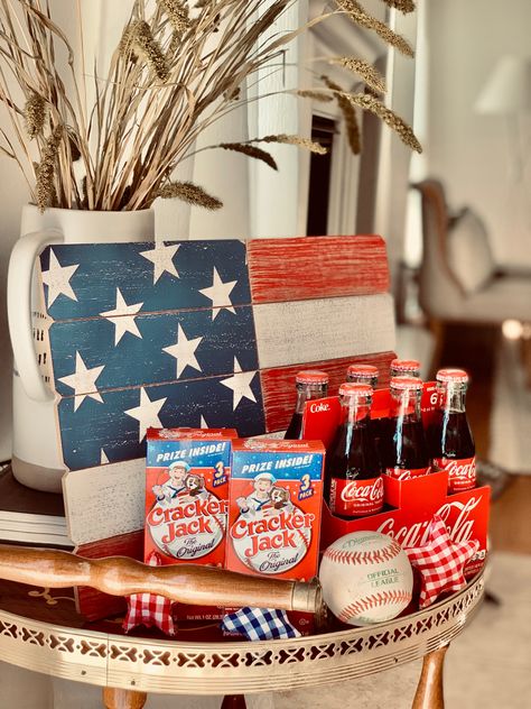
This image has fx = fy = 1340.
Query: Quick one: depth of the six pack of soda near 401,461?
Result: About 116.8 cm.
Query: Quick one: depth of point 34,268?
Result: About 113.3 cm.
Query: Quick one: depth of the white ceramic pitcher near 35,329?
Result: About 115.9 cm.
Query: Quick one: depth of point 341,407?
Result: About 116.2 cm.
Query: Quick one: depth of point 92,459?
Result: About 111.3 cm.
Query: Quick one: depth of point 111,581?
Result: About 102.3 cm.
